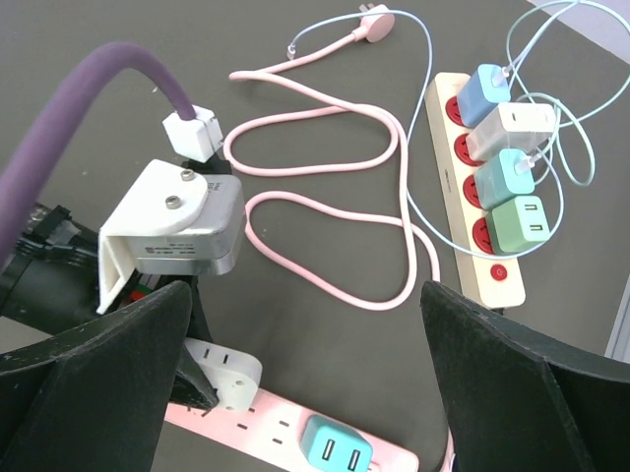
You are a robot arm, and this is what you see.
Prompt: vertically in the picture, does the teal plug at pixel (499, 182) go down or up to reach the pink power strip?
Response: down

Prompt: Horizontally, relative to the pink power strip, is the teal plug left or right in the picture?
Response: right

